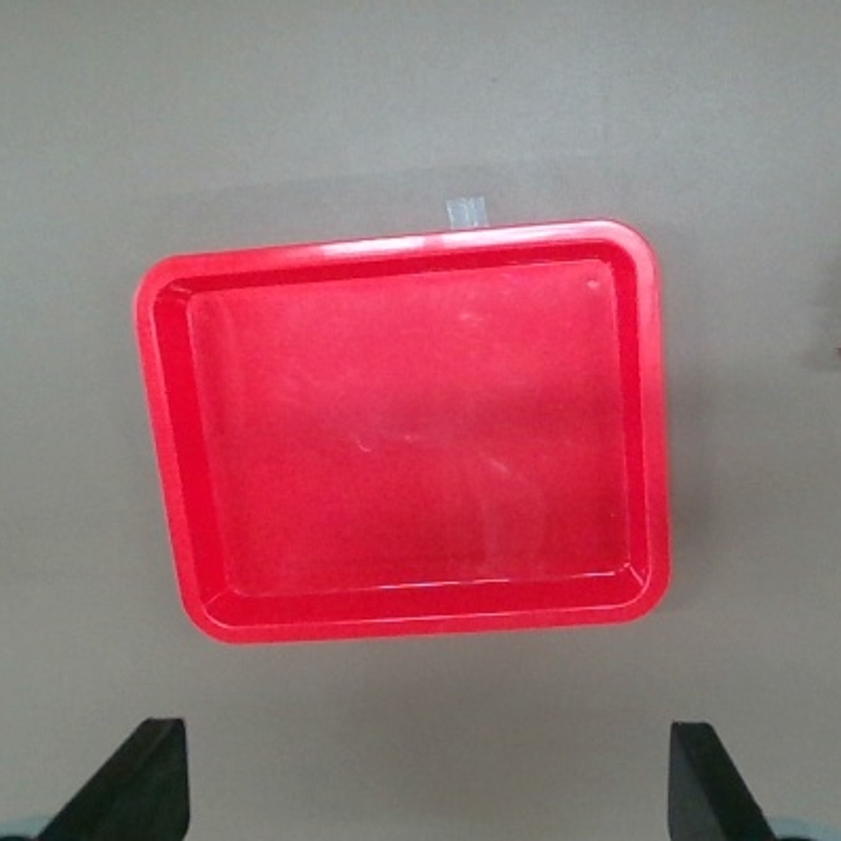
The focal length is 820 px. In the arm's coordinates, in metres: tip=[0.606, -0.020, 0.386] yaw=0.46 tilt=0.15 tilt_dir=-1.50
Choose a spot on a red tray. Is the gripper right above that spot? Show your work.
Red tray: pixel (407, 431)
Spot straight below the gripper: (501, 390)
Offset right in the picture ≈ -0.063 m
Offset up in the picture ≈ -0.027 m
Picture right, in the arm's axes = (cos(yaw), sin(yaw)) = (cos(0.46), sin(0.46)) = (0.896, 0.444)
Picture up, in the arm's axes = (-sin(yaw), cos(yaw)) = (-0.444, 0.896)
Move = offset right · picture right + offset up · picture up = -0.063 · (0.896, 0.444) + (-0.027) · (-0.444, 0.896) = (-0.044, -0.052) m
Goal = tip + move = (0.606, -0.020) + (-0.044, -0.052) = (0.562, -0.072) m
Distance to move = √((-0.044)² + (-0.052)²) = 0.068 m
Lined up (within 0.02 m)? 0.068 ≥ 0.02, so no
